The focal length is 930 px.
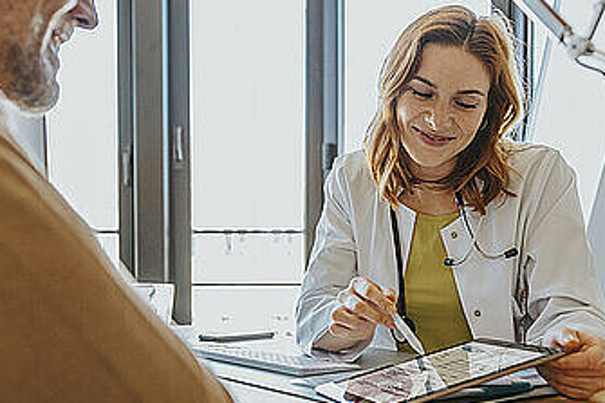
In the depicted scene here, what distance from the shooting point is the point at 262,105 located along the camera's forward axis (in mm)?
3607

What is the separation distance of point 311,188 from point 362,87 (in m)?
0.44

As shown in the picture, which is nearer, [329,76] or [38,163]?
[38,163]

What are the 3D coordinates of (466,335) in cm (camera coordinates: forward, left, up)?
(155, -27, -22)

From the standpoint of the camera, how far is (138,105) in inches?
139

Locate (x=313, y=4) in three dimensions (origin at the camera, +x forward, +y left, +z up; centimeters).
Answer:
(356, -4, 76)

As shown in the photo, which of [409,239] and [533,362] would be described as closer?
[533,362]

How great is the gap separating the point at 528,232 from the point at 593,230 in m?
0.97

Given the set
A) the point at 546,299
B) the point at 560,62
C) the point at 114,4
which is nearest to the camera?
the point at 546,299

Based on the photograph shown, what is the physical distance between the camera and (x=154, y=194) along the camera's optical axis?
11.7 feet

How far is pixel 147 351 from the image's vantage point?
0.53 metres

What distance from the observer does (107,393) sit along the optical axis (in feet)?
1.68

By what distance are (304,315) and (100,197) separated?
2.24 metres

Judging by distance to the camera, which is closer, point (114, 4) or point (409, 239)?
point (409, 239)

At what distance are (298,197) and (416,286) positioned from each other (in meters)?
2.03

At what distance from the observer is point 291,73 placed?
3.60 m

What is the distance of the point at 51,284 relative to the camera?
49cm

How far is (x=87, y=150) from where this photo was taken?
142 inches

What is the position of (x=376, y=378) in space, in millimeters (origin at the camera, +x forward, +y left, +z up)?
(1082, -85, -205)

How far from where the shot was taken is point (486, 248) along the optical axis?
5.15 feet

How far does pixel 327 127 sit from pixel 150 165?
2.29 feet

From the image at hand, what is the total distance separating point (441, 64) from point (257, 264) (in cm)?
209

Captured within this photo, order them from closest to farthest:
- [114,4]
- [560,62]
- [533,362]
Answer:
[533,362], [560,62], [114,4]
